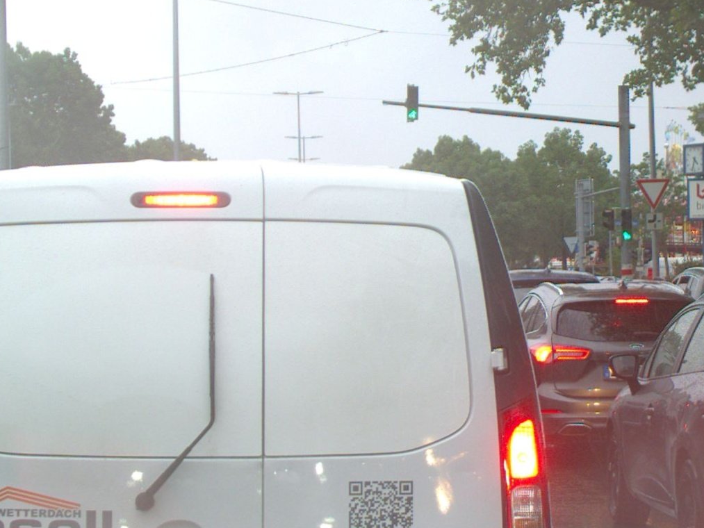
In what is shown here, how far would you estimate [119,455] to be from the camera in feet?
18.0

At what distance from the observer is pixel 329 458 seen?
5.49m

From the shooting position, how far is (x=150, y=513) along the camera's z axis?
5.45 metres

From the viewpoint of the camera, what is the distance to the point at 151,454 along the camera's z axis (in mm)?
5471

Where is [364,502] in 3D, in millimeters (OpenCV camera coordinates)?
(29, 548, 5492)

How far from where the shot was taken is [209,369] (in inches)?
216

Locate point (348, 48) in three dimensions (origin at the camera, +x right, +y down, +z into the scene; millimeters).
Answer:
(-8, -491, 5464)

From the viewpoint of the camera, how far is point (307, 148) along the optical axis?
5.54 meters

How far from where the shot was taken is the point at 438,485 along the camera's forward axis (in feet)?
18.0

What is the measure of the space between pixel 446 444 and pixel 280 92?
89cm

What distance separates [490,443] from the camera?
5.51 m

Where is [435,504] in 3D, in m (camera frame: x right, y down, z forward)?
(0.19, 0.55, 5.49)

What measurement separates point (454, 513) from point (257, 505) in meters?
0.46

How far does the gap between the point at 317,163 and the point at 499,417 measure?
722 mm

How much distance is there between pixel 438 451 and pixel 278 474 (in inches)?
14.7

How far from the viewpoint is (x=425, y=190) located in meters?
5.67
